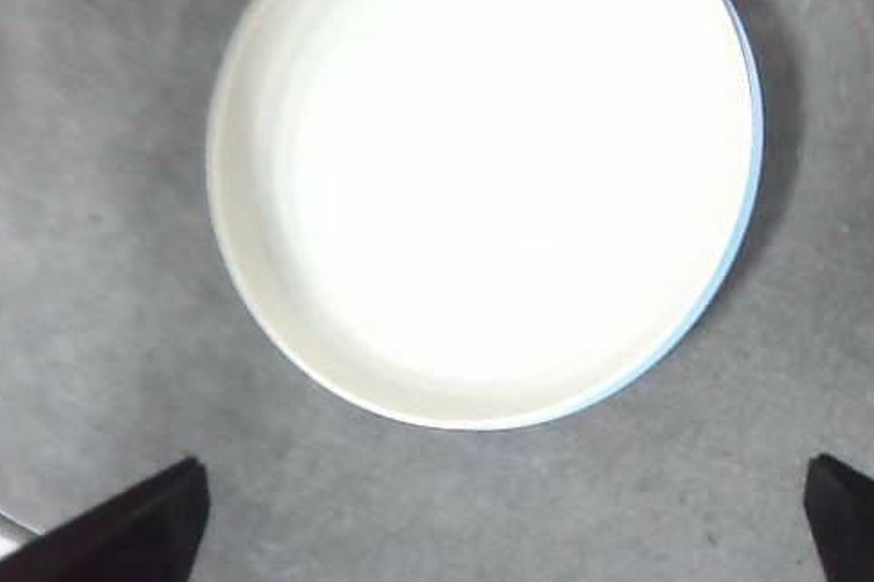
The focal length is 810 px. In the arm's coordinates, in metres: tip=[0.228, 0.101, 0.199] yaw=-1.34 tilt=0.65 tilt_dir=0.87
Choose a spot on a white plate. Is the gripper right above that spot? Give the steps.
White plate: at (483, 136)
Going straight down, the gripper lands at: (715, 438)
Error right in the image ≈ -0.083 m
Error up in the image ≈ 0.115 m
Image right, in the arm's axes = (cos(yaw), sin(yaw)) = (cos(-1.34), sin(-1.34)) = (0.229, -0.973)
Image up, in the arm's axes = (-sin(yaw), cos(yaw)) = (0.973, 0.229)
Move = error right * image right + error up * image up = -0.083 * (0.229, -0.973) + 0.115 * (0.973, 0.229) = (0.093, 0.107) m
Goal = tip + move = (0.228, 0.101) + (0.093, 0.107) = (0.321, 0.208) m
Length of the move = sqrt(0.093^2 + 0.107^2) = 0.142 m
Lined up (within 0.02 m)? 0.142 >= 0.02, so no
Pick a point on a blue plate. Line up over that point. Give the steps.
Blue plate: at (736, 227)
Going straight down, the gripper lands at: (715, 438)
Error right in the image ≈ 0.013 m
Error up in the image ≈ 0.069 m
Image right, in the arm's axes = (cos(yaw), sin(yaw)) = (cos(-1.34), sin(-1.34)) = (0.229, -0.973)
Image up, in the arm's axes = (-sin(yaw), cos(yaw)) = (0.973, 0.229)
Move = error right * image right + error up * image up = 0.013 * (0.229, -0.973) + 0.069 * (0.973, 0.229) = (0.070, 0.003) m
Goal = tip + move = (0.228, 0.101) + (0.070, 0.003) = (0.298, 0.104) m
Length of the move = sqrt(0.070^2 + 0.003^2) = 0.070 m
Already lined up (within 0.02 m)? 0.070 >= 0.02, so no
